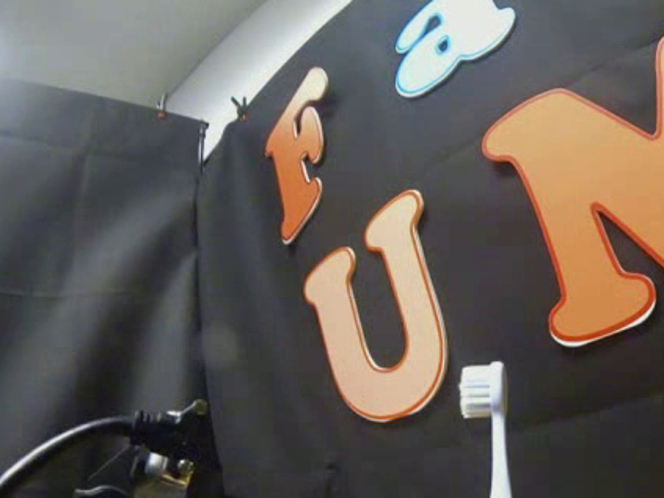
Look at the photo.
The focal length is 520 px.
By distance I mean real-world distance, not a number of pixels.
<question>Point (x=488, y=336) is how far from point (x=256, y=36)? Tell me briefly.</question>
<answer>~56.8 in</answer>
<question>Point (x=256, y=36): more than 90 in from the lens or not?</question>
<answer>No.</answer>
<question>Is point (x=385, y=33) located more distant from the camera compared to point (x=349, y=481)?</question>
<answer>Yes.</answer>
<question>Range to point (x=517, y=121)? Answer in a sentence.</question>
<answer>The camera is 20.9 in from point (x=517, y=121).</answer>
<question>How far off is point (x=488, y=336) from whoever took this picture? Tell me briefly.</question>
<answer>Roughly 21.1 in from the viewpoint.</answer>
